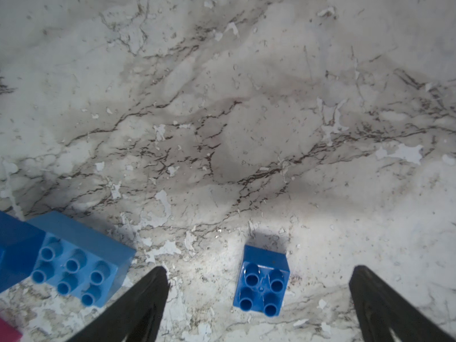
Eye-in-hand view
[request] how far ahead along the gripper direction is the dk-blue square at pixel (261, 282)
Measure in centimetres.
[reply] 1.8
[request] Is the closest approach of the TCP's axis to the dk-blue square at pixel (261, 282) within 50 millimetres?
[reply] Yes.
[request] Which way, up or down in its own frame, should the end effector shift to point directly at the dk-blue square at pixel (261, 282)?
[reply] down
